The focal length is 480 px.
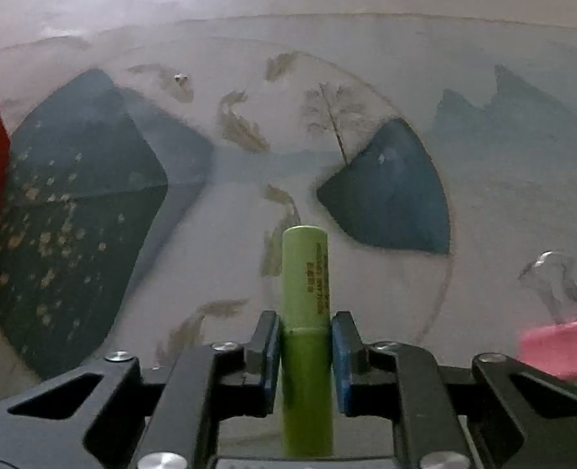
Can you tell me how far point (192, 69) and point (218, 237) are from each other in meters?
0.123

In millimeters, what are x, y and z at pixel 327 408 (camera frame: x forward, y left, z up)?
(146, -12, -55)

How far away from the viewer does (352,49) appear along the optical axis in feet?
1.027

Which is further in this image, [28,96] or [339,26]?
[339,26]

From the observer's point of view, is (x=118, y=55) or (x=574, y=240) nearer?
(x=574, y=240)

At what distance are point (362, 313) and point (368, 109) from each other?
0.433 feet

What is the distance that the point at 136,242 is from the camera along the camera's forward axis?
0.708ft

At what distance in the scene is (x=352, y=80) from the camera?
294 mm

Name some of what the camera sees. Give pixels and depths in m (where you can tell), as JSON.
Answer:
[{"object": "red clip", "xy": [564, 349]}, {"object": "counter", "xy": [535, 140], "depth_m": 0.286}, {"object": "green tube", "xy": [305, 294], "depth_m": 0.157}]

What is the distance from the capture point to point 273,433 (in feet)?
0.581

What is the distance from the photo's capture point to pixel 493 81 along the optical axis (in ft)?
1.034

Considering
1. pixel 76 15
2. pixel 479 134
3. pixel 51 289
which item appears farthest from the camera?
pixel 76 15

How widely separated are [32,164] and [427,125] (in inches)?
9.04

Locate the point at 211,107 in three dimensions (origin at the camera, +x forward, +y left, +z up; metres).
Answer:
(0.267, 0.044, 0.072)

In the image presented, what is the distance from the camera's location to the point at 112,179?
0.765 ft

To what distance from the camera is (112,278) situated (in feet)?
0.670

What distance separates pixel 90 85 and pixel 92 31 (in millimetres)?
62

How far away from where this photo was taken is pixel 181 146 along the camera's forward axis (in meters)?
0.249
